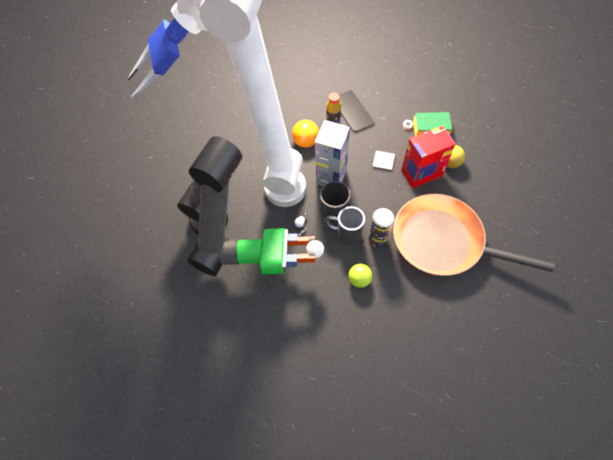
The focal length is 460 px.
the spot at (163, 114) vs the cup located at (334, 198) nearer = cup located at (334, 198)
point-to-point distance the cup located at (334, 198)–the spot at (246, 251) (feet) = 1
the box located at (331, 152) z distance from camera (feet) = 4
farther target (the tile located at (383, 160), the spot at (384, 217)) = tile located at (383, 160)
